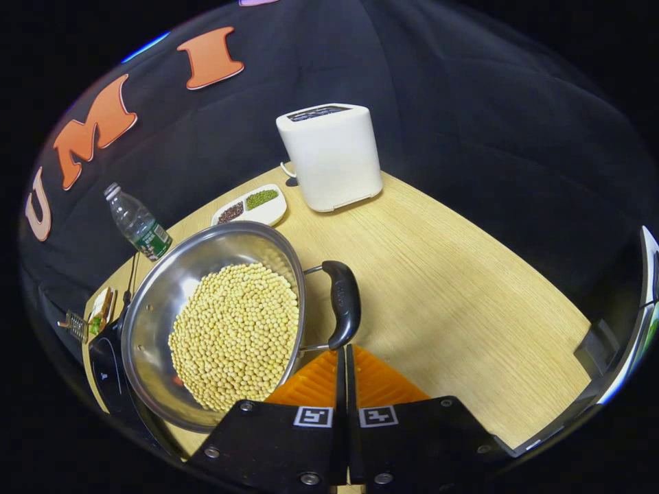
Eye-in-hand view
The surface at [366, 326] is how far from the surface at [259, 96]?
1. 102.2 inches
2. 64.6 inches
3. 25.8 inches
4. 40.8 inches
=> 3
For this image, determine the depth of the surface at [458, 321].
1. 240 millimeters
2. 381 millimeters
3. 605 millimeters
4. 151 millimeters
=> 4
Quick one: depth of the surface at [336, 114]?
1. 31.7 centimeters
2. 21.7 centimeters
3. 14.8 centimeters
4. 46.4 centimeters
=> 2
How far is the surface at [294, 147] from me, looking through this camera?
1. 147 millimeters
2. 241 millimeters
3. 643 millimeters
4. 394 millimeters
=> 2
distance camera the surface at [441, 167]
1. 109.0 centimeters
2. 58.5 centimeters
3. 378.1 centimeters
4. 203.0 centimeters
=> 2
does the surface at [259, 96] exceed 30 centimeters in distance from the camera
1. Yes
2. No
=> 1
